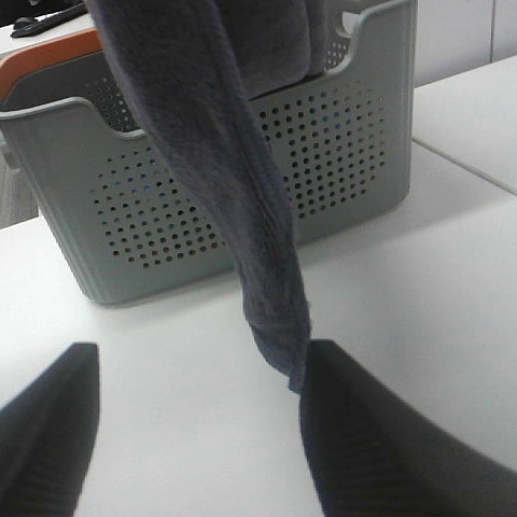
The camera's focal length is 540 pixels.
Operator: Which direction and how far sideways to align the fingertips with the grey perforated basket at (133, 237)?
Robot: 4.7 cm to the left
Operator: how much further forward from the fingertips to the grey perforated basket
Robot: 30.3 cm
